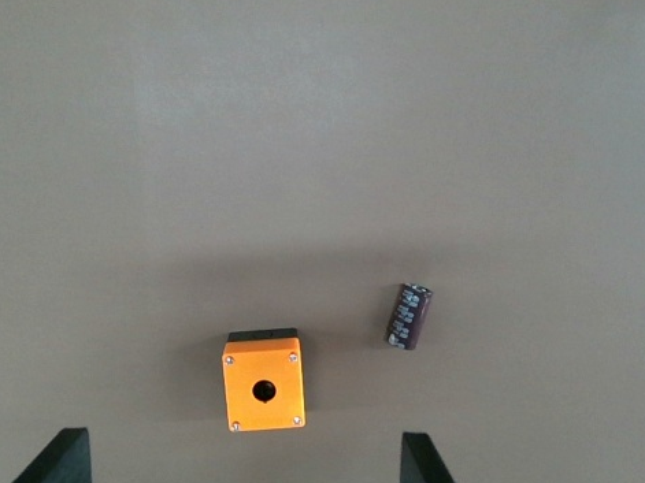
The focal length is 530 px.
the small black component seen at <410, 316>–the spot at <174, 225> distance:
24.8cm.
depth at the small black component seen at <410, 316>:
52.5cm.
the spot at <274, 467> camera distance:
56.7cm.
